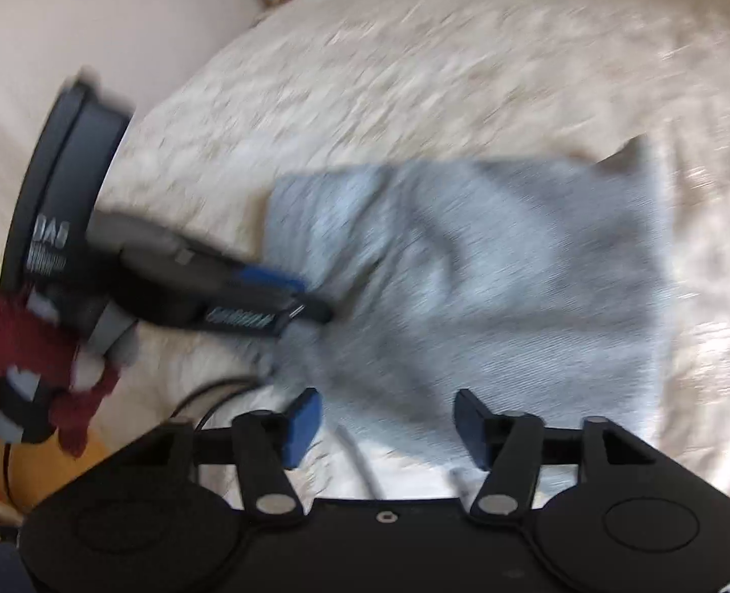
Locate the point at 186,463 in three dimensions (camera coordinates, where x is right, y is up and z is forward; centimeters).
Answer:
(-3.7, -3.3, 6.6)

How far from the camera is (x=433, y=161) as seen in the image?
286 millimetres

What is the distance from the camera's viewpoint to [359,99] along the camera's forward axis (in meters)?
0.407

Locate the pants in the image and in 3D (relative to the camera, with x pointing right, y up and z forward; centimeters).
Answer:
(480, 286), at (6.8, 0.6, 21.8)

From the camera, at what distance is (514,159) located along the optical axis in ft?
0.869

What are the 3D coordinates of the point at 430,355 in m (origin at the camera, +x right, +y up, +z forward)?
(0.036, -0.032, 0.206)

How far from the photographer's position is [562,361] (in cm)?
17.5

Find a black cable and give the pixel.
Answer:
[201,388]

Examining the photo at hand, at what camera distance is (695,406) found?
160 millimetres

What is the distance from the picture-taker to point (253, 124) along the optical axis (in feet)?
1.527

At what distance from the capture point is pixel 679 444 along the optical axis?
153 mm

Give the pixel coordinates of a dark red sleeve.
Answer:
(4, 337)

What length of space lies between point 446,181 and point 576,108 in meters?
0.166

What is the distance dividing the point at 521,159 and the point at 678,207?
13.5cm

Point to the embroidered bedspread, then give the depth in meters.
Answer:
(480, 74), 0.363 meters

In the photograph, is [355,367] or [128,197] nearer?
[355,367]

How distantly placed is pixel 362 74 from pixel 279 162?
18.9cm

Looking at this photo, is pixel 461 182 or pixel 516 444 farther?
pixel 461 182

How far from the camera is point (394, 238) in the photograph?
0.259 metres

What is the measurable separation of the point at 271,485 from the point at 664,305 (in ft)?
0.703

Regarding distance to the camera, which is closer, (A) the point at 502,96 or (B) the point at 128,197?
(A) the point at 502,96
